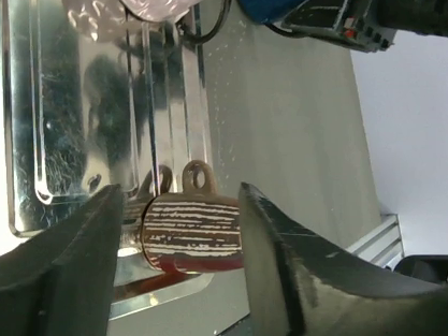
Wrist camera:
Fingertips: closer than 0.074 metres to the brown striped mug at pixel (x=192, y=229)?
No.
